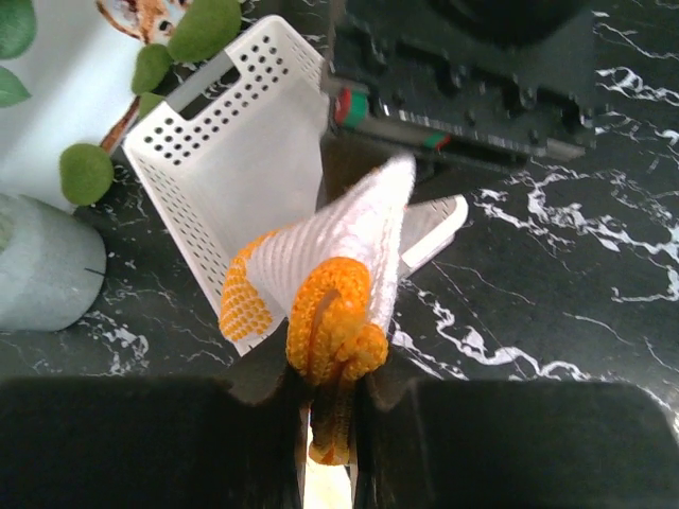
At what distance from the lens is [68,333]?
0.487 m

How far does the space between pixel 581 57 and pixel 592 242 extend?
29.0 centimetres

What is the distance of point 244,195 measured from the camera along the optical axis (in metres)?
0.460

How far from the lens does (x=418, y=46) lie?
0.307 ft

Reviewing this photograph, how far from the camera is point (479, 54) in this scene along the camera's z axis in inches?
3.87

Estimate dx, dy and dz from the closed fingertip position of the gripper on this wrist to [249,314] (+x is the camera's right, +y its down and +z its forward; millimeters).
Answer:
(-32, 4, 20)

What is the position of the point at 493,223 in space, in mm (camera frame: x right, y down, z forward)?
(149, -32, 380)

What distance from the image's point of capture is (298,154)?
1.488ft

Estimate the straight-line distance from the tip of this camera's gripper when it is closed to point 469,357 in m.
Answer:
0.247

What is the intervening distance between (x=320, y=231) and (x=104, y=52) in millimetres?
555

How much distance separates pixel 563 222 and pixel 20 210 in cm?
52.0

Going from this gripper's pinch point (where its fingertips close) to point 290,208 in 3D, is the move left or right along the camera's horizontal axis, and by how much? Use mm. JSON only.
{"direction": "left", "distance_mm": 43}

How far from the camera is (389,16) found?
0.091 meters

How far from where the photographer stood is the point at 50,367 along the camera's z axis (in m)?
0.481

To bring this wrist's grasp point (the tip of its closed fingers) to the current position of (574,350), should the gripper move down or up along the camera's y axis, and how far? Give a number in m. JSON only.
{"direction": "down", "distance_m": 0.056}

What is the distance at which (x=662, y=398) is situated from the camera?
12.18 inches

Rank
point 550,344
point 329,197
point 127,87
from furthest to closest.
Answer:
point 127,87
point 550,344
point 329,197

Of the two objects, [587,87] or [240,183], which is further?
[240,183]

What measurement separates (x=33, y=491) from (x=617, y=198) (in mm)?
428

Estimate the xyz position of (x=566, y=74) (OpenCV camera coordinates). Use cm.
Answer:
(6.1, -4.8, 10.7)

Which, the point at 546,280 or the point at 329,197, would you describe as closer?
the point at 329,197

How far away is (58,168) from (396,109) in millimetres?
571

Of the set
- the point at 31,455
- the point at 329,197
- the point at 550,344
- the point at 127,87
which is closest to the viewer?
the point at 31,455

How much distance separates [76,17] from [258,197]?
30.9cm

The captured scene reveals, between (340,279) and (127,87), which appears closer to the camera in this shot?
(340,279)

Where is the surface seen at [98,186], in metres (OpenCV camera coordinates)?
(-0.287, -0.089, 0.508)

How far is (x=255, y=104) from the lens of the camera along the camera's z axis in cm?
47.7
